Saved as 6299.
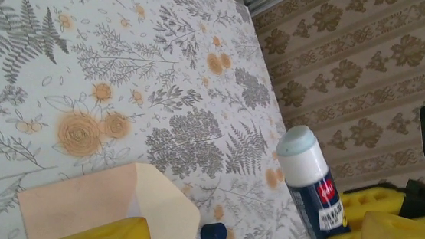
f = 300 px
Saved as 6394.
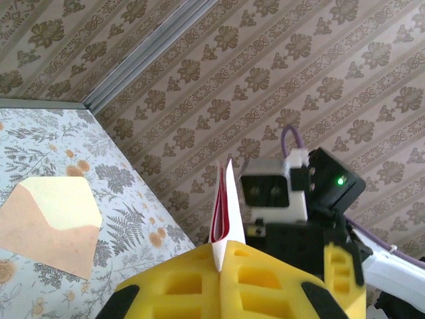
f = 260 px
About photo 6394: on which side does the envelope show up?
left
